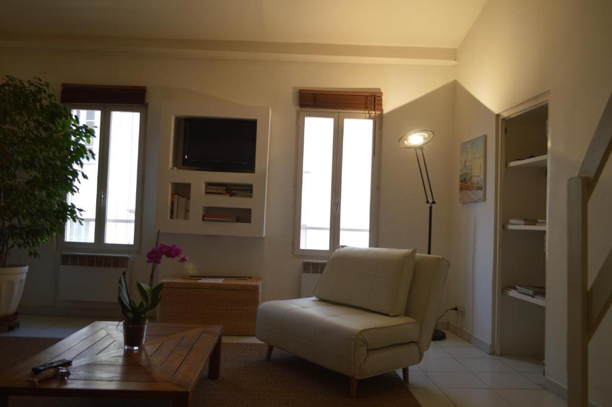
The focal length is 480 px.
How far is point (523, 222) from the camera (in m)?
3.494
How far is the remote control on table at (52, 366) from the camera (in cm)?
191.7
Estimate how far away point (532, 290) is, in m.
3.403
